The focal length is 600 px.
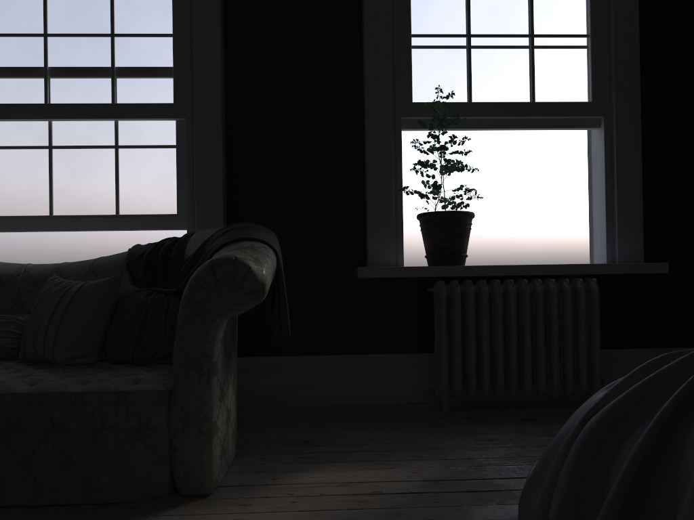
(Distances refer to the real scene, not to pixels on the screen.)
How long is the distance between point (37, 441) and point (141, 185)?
2060mm

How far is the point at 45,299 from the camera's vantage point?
3.03 meters

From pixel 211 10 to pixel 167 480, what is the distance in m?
2.95

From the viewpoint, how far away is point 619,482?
1295 millimetres

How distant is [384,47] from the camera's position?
394 centimetres

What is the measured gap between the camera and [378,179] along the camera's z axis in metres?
3.93

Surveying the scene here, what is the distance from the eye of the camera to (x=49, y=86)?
3.90 metres

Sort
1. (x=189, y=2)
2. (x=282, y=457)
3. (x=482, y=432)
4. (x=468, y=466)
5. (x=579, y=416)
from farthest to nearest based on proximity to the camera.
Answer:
(x=189, y=2) > (x=482, y=432) > (x=282, y=457) > (x=468, y=466) > (x=579, y=416)

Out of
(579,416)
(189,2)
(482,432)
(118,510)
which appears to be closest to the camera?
(579,416)

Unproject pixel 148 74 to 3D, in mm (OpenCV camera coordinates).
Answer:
(-1299, -1294, 3925)

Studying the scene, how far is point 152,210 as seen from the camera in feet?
13.0

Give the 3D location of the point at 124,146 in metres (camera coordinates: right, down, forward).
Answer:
(-1.47, -0.83, 3.96)

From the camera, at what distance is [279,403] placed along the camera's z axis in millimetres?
3983

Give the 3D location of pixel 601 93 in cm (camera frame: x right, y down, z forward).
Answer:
(170, -119, 402)

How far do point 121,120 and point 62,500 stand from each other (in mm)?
2525

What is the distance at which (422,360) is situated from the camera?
4046 millimetres

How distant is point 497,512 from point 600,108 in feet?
9.67

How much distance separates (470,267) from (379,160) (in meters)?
0.91

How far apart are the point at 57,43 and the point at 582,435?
393cm

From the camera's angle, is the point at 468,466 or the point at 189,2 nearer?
the point at 468,466

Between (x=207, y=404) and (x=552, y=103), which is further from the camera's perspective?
(x=552, y=103)

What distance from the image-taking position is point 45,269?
3.40 meters

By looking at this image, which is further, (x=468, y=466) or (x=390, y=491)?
(x=468, y=466)
